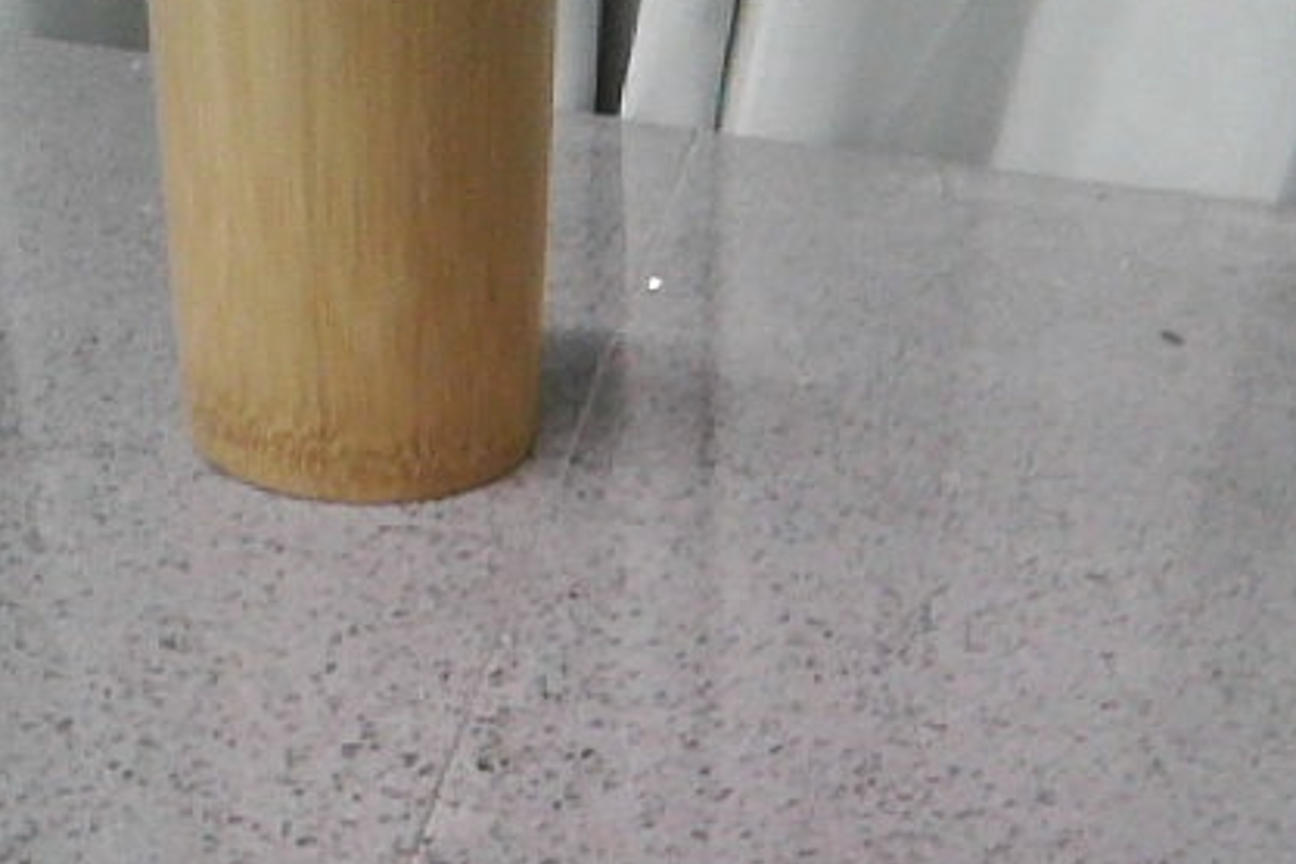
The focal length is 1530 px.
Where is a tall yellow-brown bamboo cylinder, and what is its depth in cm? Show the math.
Location: (352, 206)
Edge pixels: (166, 216), (554, 216)
Size in pixels = 554 − 166 = 388 px
True size ≈ 8.0 cm
Depth = focal length × true size / size in pixels = 1530 × 8.0 / 388 = 31.5 cm
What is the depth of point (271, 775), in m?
0.246
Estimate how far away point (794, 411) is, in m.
0.396
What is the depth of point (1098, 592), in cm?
32.8
